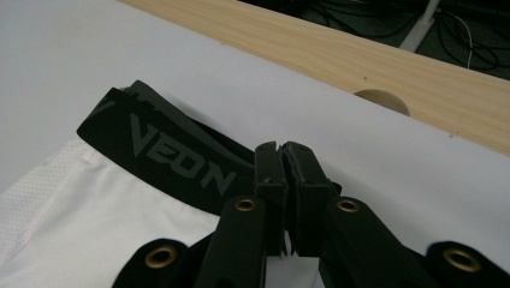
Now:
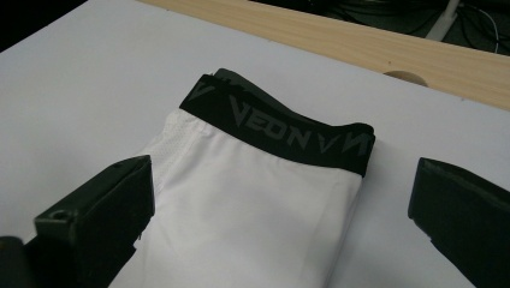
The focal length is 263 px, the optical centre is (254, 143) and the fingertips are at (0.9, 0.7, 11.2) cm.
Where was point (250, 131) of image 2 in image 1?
[151, 164]
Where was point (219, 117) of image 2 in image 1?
[112, 142]
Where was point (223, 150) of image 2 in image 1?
[113, 189]
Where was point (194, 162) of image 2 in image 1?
[74, 204]
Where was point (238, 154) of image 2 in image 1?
[131, 195]
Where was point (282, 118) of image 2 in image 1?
[199, 149]
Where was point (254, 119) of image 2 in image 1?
[160, 148]
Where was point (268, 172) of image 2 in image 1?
[167, 223]
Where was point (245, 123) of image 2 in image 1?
[147, 152]
